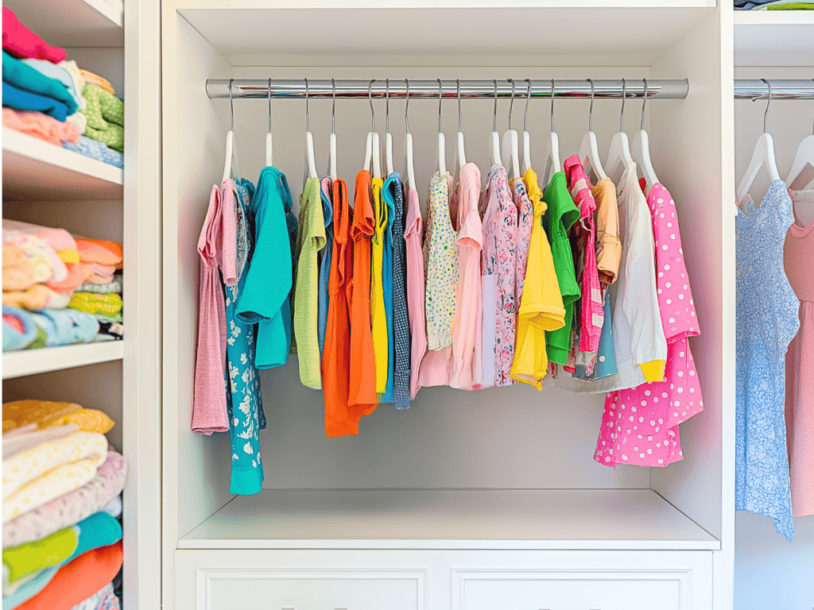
### What would the pink polka dot dress near x=679, y=390 measure tip to tip? Use meters. Roughly is fine.
0.5 m

### distance camera the hanging clothes near x=761, y=358
Use meters. Roughly is fine.
1.4 m

### How much does the chrome closet rod near x=447, y=88 measure along its longest side? Use meters. Roughly is fine.
0.9 m

### Decide: the white closet shelf near x=451, y=518 or the hanging clothes near x=761, y=358, larger in actual size.
the white closet shelf

### How far is the white closet shelf near x=451, y=518 from where the picture was taken? Use meters. Roughly is fine.
1.5 m

### Distance from the hanging clothes near x=761, y=358 to the white closet shelf near x=451, y=518? Use meters. Roughly is fine.
0.6 m

### Distance of the clothes hanger near x=759, y=156 from the lens? Use meters. Roughly is fine.
1.5 m

